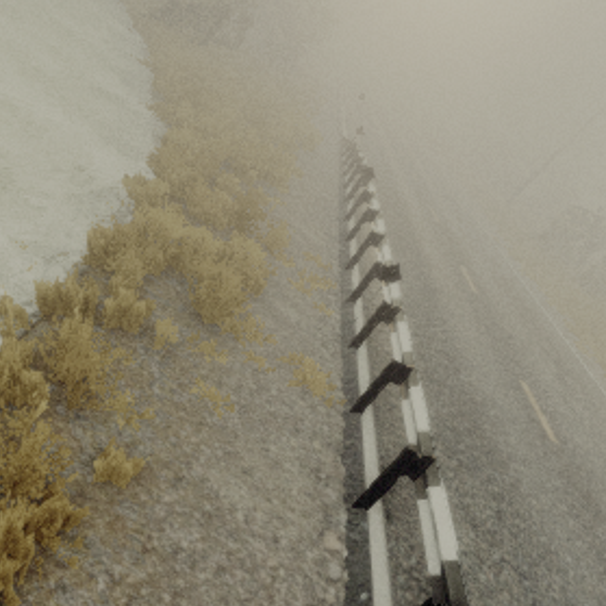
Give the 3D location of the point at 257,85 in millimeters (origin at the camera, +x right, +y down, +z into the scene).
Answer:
(-2092, -8410, 29583)

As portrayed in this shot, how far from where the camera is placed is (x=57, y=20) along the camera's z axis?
21820 millimetres

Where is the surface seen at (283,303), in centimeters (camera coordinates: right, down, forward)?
(-36, 5, 1093)

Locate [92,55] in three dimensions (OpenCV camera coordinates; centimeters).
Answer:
(-605, -686, 2017)

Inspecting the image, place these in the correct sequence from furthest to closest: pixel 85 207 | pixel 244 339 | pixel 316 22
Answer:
pixel 316 22
pixel 85 207
pixel 244 339

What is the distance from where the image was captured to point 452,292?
1737cm

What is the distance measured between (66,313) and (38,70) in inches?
429

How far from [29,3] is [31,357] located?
19.4 meters

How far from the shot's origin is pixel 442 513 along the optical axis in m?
5.99

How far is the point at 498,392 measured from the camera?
12.5 m

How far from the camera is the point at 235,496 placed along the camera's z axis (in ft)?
19.6

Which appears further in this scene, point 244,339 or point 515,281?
point 515,281

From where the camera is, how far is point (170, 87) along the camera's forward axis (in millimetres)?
20174

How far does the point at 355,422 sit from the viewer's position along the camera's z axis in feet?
27.9

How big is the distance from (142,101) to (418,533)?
14.6 meters

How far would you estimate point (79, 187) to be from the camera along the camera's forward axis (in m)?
11.1

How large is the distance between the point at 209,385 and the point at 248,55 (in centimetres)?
3281

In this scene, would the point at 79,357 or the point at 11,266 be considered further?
the point at 11,266

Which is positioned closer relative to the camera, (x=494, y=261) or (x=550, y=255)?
(x=494, y=261)

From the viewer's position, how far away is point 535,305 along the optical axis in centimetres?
2338

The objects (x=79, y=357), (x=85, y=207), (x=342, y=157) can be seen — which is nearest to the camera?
(x=79, y=357)

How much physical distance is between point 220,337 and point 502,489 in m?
3.99
